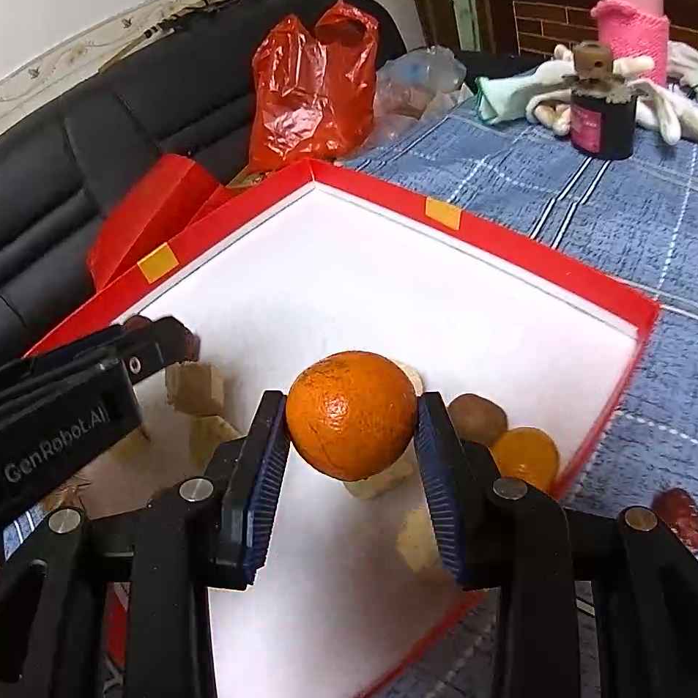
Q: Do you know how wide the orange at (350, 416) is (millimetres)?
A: My estimate is 32 mm.
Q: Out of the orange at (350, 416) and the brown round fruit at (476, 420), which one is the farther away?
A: I'd go with the brown round fruit.
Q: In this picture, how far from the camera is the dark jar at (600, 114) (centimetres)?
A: The dark jar at (600, 114) sits about 28.8 cm away.
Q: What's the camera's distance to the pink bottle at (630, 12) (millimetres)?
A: Close to 304 mm.
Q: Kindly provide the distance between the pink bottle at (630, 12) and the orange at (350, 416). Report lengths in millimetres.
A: About 443 mm.
